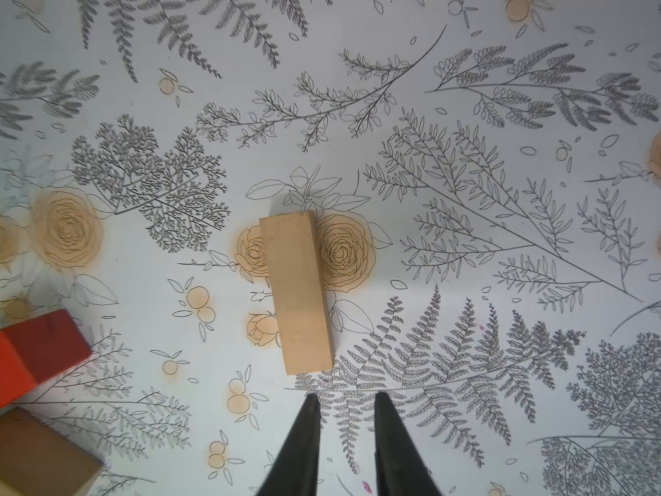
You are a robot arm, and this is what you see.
Quick one: depth of pixel (552,346)? A rough figure will do.
15 cm
How far away does pixel (324,315) sit from the point where this was shot? A rough figure will do.
14 cm
Looking at this photo, what's the depth of pixel (289,300)? A rough figure will do.
14 cm
What's the camera's distance to pixel (197,347)? A rough figure will do.
16 cm
Find the depth of pixel (406,187). A rough figure will do.
14 cm
Compute the depth of pixel (206,348) in camera coordinates. A rough figure will do.
16 cm
